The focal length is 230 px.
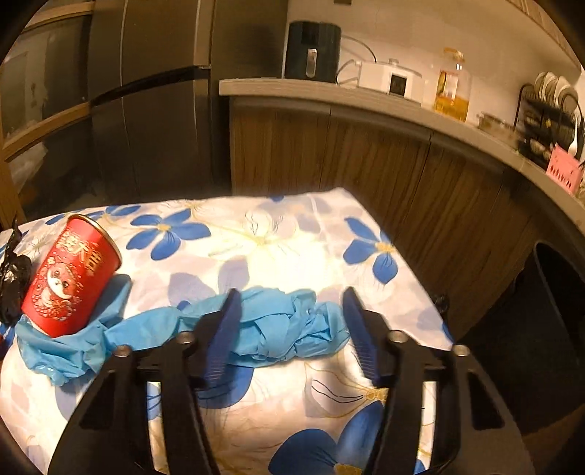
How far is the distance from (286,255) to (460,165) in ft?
2.019

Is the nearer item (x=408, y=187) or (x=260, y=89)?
(x=260, y=89)

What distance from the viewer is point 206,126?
57.6 centimetres

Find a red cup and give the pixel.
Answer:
(71,281)

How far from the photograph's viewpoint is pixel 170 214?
0.820 feet

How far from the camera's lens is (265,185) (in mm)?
745

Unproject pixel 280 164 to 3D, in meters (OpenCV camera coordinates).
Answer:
(-0.032, -0.234, 0.686)

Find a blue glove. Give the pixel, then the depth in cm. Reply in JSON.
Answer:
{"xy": [282, 329], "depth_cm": 11.7}

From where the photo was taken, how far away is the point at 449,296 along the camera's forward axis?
0.797 meters

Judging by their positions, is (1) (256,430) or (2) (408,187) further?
(2) (408,187)

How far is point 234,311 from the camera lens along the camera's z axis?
4.09 inches

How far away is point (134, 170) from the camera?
69.8 cm

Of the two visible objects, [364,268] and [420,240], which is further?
[420,240]

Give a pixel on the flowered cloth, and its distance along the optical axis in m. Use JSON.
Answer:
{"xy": [256, 238], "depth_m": 0.238}

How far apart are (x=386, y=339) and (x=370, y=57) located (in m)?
1.173

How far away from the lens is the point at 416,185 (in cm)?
58.4

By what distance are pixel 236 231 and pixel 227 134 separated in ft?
1.914

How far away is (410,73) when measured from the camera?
0.557 m

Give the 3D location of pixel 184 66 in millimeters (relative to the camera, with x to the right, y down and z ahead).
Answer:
(-285, -464, 423)

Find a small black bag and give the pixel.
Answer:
(13, 278)

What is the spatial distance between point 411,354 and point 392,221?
2.246ft
